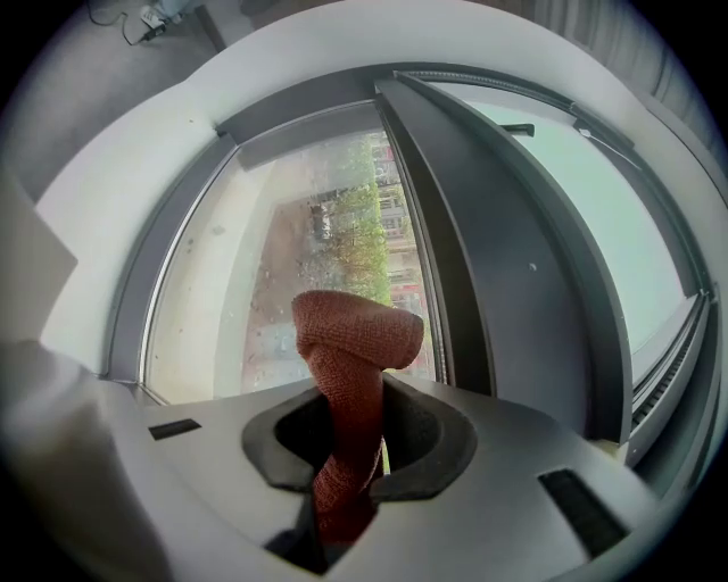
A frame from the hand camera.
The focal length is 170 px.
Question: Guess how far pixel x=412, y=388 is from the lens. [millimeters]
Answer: 74 mm

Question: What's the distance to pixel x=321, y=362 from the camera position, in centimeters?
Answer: 7.3 cm

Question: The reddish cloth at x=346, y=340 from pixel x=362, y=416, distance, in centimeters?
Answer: 4.2 cm

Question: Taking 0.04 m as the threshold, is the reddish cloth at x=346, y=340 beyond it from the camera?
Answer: yep

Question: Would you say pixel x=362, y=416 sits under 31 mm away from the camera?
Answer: nope

